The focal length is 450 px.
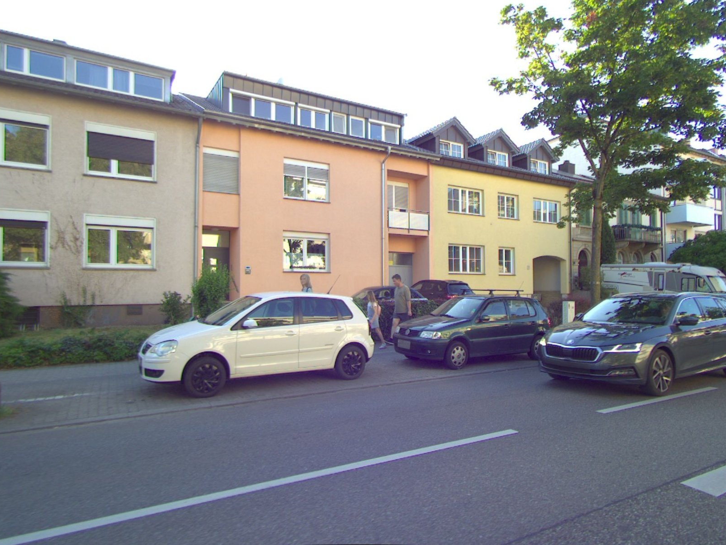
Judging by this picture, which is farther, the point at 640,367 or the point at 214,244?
the point at 214,244

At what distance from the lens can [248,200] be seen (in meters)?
18.1

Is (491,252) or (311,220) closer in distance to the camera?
(311,220)

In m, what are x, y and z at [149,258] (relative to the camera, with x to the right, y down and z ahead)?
(-7.86, -0.48, 16.43)

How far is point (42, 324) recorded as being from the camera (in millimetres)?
14687

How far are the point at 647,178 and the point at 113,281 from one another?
17010 millimetres

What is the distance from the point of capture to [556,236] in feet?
91.5

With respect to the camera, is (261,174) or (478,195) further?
(478,195)

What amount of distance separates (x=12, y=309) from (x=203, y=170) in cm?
784

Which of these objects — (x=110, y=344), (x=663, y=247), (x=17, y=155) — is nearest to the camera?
(x=110, y=344)

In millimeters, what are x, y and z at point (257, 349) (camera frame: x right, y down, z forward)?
(-1610, 1128, 6835)

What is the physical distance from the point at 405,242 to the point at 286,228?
23.2ft

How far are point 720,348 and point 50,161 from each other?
1861 cm

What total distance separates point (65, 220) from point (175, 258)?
365cm

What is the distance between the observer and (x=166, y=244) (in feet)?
54.5

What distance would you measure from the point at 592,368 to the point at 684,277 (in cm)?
2224

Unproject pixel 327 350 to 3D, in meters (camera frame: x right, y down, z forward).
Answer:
(-0.60, 1.27, 7.53)

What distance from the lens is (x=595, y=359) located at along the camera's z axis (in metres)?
6.86

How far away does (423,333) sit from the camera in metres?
8.80

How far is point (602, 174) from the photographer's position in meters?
13.1

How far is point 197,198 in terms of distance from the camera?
17.2 m

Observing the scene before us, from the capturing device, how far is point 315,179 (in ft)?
66.1

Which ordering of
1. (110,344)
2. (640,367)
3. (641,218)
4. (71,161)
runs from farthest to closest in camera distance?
(641,218), (71,161), (110,344), (640,367)
